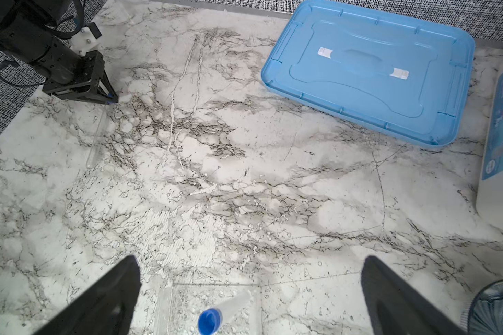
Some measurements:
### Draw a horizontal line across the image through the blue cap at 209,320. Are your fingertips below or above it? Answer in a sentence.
The fingertips appear above the blue cap at 209,320 in the image.

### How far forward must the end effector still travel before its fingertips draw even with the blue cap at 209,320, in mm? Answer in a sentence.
I'd say 38 millimetres.

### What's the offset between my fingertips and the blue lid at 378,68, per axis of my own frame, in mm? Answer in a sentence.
241 millimetres to the right, 3 millimetres up and 372 millimetres forward to get there.

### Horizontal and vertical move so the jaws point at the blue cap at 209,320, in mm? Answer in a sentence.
Go 30 millimetres to the left and 109 millimetres down.

